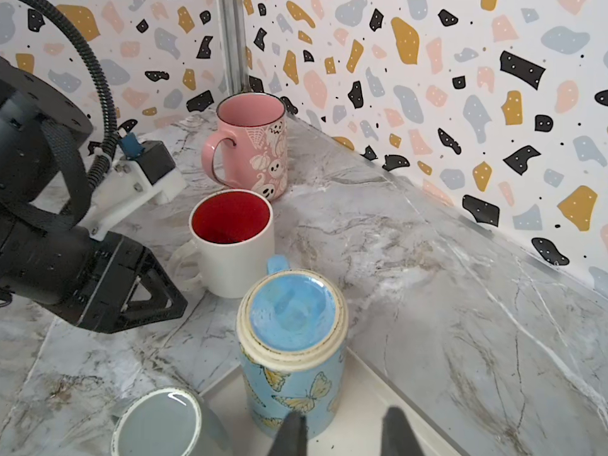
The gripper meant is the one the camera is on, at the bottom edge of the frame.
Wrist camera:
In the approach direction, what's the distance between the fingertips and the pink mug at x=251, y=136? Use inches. The pink mug at x=251, y=136: 16.6 in.
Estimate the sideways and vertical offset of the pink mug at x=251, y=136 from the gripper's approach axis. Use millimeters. It's 118 mm left and 86 mm down.
